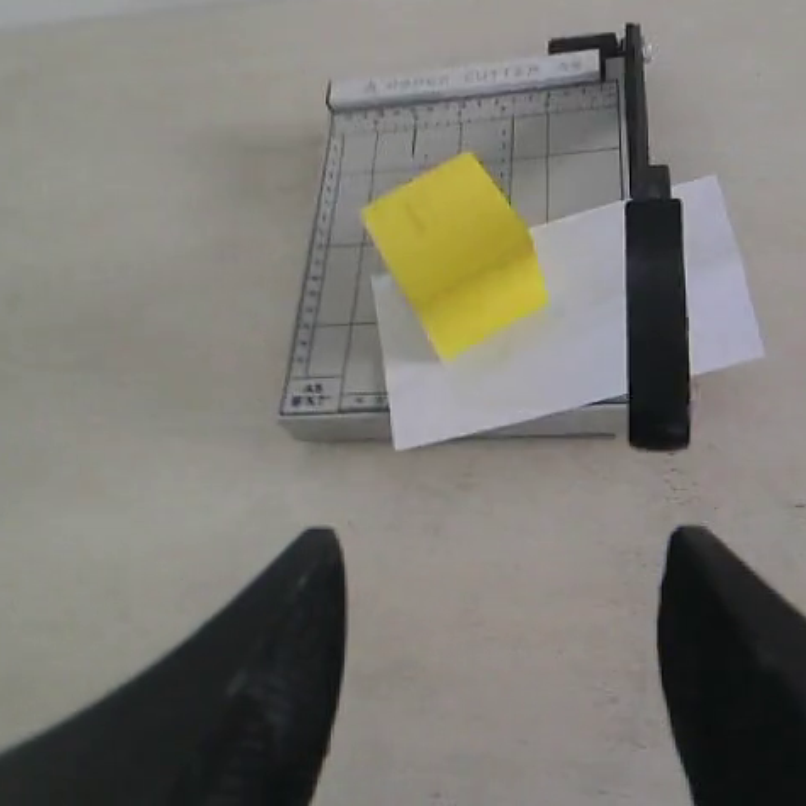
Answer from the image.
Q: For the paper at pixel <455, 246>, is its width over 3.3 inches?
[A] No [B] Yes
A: [A]
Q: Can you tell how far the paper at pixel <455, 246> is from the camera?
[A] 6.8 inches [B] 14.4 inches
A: [B]
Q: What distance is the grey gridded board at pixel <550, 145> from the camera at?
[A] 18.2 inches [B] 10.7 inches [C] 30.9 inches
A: [A]
